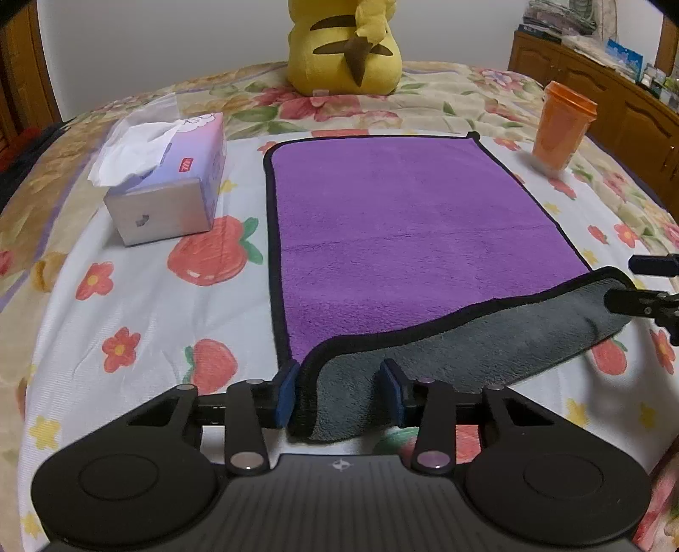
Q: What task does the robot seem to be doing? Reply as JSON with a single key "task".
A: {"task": "folding a towel"}
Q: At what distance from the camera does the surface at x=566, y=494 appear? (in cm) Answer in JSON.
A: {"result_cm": 3.9}
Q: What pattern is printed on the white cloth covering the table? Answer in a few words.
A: Strawberries and small flowers
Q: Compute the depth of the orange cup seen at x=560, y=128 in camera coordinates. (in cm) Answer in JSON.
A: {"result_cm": 30.1}
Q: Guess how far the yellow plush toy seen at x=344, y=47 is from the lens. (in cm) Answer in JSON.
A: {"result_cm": 42.7}
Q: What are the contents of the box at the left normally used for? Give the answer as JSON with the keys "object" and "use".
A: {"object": "tissues", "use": "wiping the nose, face or hands"}
